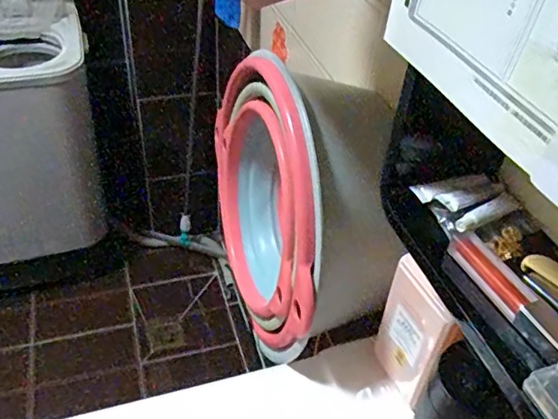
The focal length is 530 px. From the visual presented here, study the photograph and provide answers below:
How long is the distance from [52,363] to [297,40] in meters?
1.339

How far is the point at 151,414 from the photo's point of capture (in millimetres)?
608

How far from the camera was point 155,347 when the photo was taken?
5.742 feet

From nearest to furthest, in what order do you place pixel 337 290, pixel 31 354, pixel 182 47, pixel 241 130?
pixel 337 290
pixel 241 130
pixel 182 47
pixel 31 354

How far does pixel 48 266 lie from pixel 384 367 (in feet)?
5.016

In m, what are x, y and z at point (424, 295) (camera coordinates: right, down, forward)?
(0.145, 0.086, 0.536)

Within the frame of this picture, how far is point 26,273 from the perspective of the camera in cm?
181.2

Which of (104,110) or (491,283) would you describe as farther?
(104,110)

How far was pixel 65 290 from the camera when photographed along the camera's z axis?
1.828m

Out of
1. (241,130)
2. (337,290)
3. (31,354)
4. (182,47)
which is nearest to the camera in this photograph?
(337,290)

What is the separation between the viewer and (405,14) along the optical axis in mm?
324

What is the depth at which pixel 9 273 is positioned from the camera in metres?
1.807

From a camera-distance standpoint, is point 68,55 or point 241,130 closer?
point 241,130

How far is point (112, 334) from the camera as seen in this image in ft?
5.861

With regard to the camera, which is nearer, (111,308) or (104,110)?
(104,110)

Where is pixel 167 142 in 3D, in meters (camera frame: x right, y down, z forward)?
(-0.378, -0.228, 1.816)

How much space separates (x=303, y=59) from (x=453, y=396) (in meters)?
0.709

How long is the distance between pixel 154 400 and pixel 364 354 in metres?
0.247

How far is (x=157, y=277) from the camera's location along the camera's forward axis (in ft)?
6.241

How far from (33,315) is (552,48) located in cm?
186.0

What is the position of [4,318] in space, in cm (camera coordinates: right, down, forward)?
(-90.3, 35.9, 176.1)

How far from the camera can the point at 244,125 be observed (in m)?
0.739

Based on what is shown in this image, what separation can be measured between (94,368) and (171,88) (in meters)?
0.939
